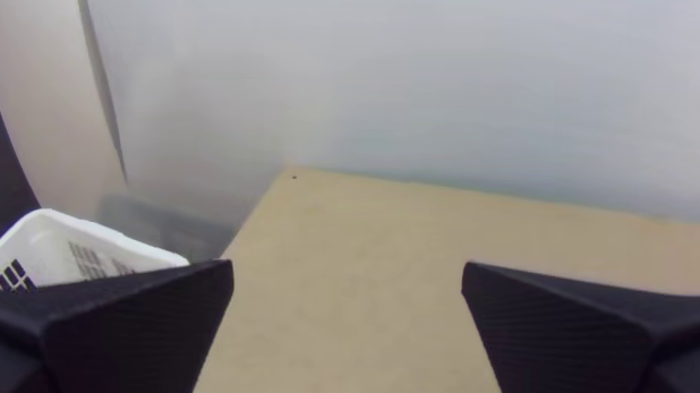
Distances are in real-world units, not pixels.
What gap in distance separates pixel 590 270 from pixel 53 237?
805 millimetres

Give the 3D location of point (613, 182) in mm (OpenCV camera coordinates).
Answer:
(400, -15, 497)

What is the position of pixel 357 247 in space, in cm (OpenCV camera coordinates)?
(0.9, 6.0, 46.1)

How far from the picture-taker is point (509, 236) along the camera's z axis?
1.527 feet

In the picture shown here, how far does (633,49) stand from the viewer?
388 mm

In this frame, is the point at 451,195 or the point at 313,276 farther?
the point at 451,195

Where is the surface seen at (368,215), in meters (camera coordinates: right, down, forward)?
(0.024, 0.025, 0.509)

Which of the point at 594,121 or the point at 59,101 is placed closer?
the point at 594,121

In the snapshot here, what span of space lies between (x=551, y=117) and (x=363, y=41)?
0.27 meters

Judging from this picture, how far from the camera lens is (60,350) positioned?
4.2 centimetres

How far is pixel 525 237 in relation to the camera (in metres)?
0.46

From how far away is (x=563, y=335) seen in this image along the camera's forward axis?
2.48 inches

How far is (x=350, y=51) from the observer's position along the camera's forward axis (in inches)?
19.24

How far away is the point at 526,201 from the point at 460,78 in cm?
19.8

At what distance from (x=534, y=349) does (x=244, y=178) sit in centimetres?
61.9

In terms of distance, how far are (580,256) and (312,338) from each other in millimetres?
336

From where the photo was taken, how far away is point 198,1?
0.48 metres

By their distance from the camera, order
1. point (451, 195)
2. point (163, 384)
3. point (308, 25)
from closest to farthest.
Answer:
1. point (163, 384)
2. point (308, 25)
3. point (451, 195)

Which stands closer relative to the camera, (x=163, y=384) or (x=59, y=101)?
(x=163, y=384)

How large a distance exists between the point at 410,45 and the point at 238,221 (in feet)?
1.46

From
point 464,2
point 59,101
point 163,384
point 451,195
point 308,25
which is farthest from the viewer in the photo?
point 59,101

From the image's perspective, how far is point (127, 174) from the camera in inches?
28.92

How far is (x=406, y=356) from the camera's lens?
1.117 feet
